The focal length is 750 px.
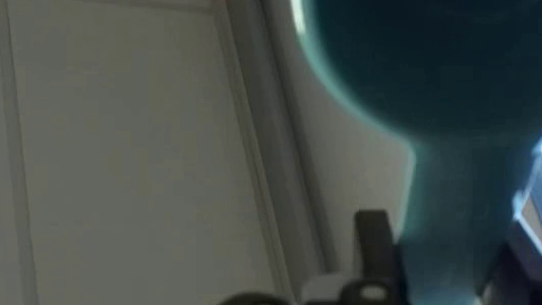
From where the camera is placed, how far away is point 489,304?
155 millimetres

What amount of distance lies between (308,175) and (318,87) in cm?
17.7

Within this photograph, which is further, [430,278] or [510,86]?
[430,278]

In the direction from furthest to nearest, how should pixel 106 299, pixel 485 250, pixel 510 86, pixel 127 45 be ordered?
pixel 127 45 > pixel 106 299 > pixel 485 250 > pixel 510 86

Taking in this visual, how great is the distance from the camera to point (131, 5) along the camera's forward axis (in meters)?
1.645

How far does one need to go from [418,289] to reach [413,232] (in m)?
0.017

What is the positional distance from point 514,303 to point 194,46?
5.168 ft

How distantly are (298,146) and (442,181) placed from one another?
4.551 feet

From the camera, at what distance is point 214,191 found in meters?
1.541

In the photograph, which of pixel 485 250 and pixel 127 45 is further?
pixel 127 45

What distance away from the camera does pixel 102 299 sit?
1.348 m

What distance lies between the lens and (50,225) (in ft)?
4.480

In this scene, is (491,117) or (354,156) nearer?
(491,117)

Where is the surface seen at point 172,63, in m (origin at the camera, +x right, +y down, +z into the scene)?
(-0.212, -0.192, 1.632)

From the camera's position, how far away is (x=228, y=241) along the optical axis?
1.506 m

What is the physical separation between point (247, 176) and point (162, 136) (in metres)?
0.199

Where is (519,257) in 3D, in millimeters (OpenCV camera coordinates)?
(47, 20, 139)

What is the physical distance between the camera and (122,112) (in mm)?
1525

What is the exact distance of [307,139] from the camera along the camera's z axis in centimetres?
151.3

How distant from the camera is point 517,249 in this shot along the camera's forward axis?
142mm

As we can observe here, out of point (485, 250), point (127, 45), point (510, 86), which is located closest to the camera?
point (510, 86)

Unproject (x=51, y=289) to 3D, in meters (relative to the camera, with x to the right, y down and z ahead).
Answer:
(-0.383, 0.240, 1.316)

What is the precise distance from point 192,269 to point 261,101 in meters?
0.378
